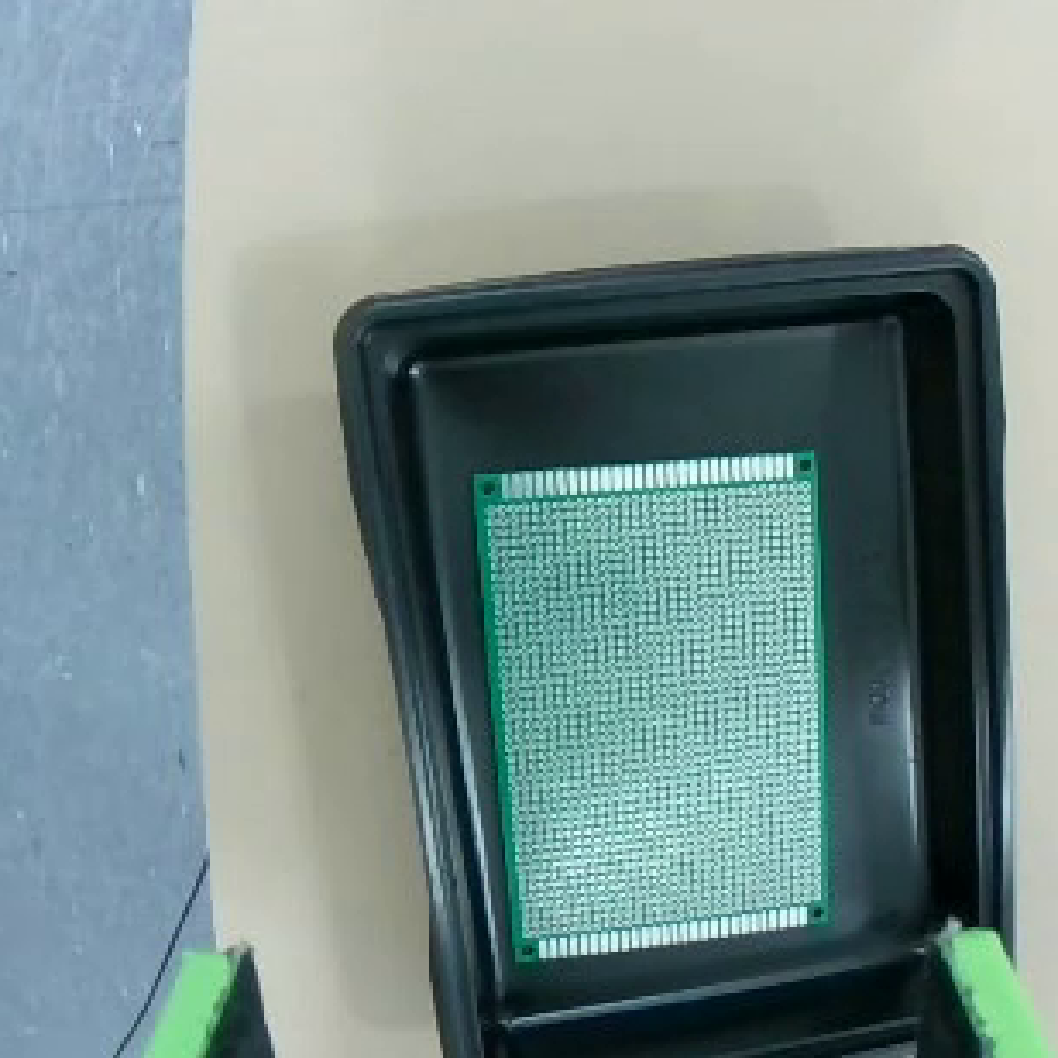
Width of the pale grey-green BCB located at (647, 712) please. (Unit: centimetres) -> 7.8
Estimate the camera's range to the pale grey-green BCB located at (647, 712). (Unit: centimetres) -> 28.7
